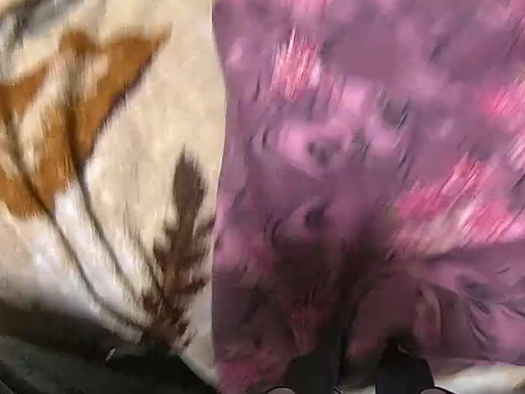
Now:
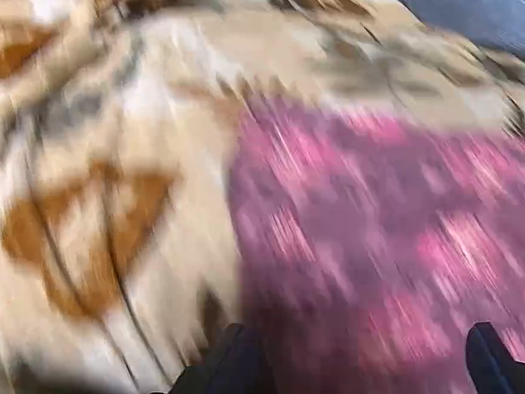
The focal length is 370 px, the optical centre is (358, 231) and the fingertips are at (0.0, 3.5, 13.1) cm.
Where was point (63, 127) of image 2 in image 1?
[46, 20]
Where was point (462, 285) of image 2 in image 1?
out of view
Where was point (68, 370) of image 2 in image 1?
[21, 279]
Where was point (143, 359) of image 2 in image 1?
[97, 256]
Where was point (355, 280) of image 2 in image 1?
[393, 127]
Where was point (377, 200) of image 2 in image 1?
[421, 35]
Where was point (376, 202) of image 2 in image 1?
[420, 37]
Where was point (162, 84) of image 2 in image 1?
out of view
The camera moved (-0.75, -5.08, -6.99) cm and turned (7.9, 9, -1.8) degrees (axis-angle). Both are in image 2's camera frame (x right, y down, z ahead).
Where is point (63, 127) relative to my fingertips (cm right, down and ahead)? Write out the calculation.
In image 1: (46, 20)
Lens distortion: too large to triangulate
Depth by eye ≈ 20.3 cm
Right of the camera ≈ -22.2 cm
Down from the camera ≈ -7.8 cm
From the fingertips = (right, down, depth) - fingertips = (-22.2, -7.8, 20.3) - (0.0, 3.5, 13.1) = (-22.2, -11.3, 7.2) cm
Would the fingertips close on that exact spot? no
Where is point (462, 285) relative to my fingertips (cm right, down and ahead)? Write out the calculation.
In image 1: out of view, so can't triangulate
Depth by eye ≈ 25.4 cm
Right of the camera ≈ 7.4 cm
Down from the camera ≈ 3.8 cm
From the fingertips = (right, down, depth) - fingertips = (7.4, 3.8, 25.4) - (0.0, 3.5, 13.1) = (7.4, 0.3, 12.3) cm
Would the fingertips close on that exact spot? no
